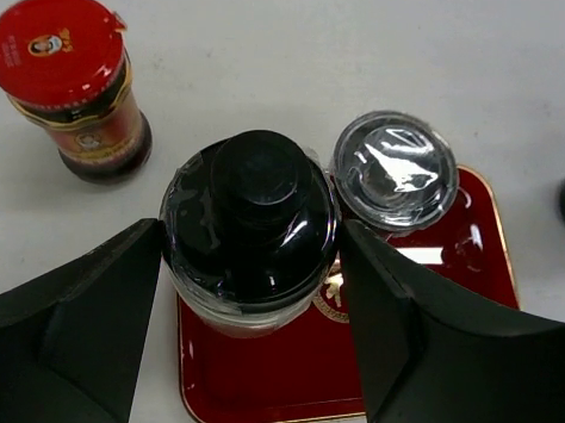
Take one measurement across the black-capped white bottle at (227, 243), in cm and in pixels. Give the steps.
Actual span ≈ 5.5 cm
Edges: (169, 267), (336, 200)
Span in the image = sqrt((336 - 169)^2 + (267 - 200)^2) = 180 px
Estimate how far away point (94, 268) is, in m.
0.100
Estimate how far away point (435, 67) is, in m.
0.410
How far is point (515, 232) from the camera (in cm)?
36.6
